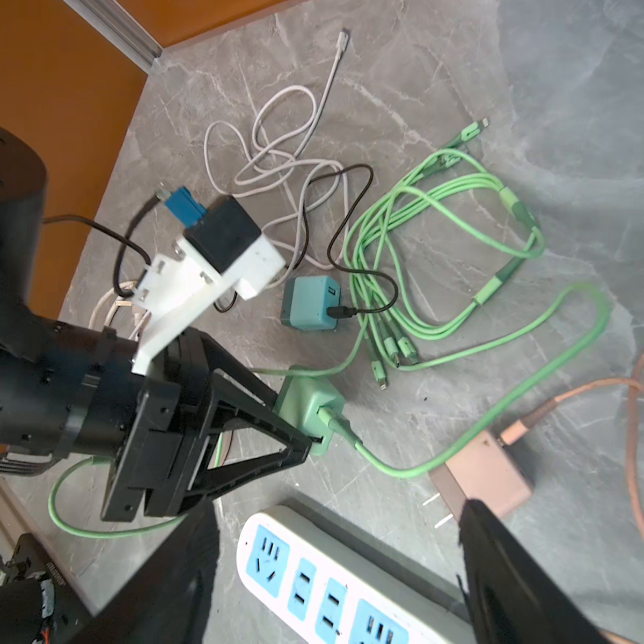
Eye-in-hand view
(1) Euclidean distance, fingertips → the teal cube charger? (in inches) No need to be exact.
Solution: 9 inches.
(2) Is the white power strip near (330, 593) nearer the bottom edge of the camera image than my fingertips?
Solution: Yes.
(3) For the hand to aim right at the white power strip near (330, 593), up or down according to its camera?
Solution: Down.
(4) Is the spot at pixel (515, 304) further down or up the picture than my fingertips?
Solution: Up.
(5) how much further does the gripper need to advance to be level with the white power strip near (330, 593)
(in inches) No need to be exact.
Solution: 3 inches.
